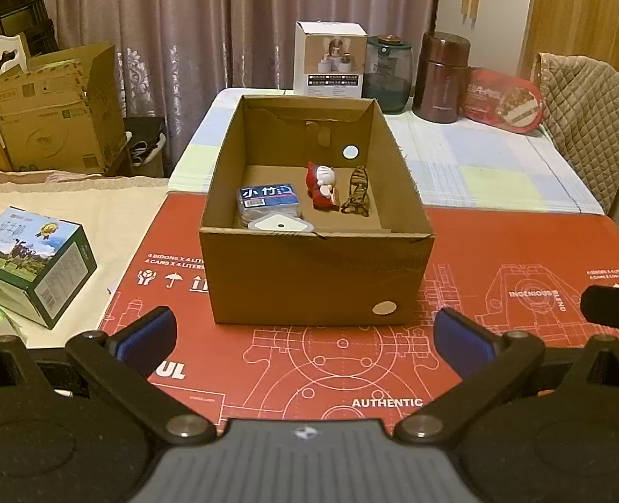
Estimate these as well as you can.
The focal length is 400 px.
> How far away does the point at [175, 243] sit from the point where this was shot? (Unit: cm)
52.3cm
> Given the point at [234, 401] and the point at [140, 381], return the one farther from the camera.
The point at [234, 401]
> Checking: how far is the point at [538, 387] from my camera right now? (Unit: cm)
8.2cm
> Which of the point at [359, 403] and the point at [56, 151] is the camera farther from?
The point at [56, 151]
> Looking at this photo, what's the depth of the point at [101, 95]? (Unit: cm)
114.9cm
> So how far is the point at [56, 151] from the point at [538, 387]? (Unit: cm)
144.6cm
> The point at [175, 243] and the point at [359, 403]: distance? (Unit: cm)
31.9cm
